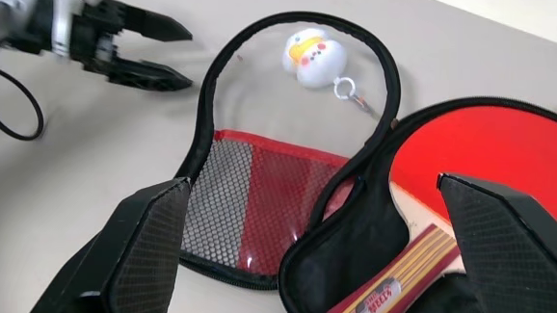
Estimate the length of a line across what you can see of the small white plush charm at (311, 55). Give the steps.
Real size ≈ 6.8 cm
Edges: (291, 36), (337, 79)
Apparent size = sqrt((337 - 291)^2 + (79 - 36)^2) = 63 px
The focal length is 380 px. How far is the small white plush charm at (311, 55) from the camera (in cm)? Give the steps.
Distance from the camera = focal length * real size / apparent size = 380 * 6.8 / 63 = 41.0 cm
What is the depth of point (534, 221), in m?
0.071
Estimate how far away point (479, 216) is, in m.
0.086
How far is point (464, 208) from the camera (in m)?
0.093
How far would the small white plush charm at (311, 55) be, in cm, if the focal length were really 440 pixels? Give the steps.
Distance from the camera = focal length * real size / apparent size = 440 * 6.8 / 63 = 47.5 cm
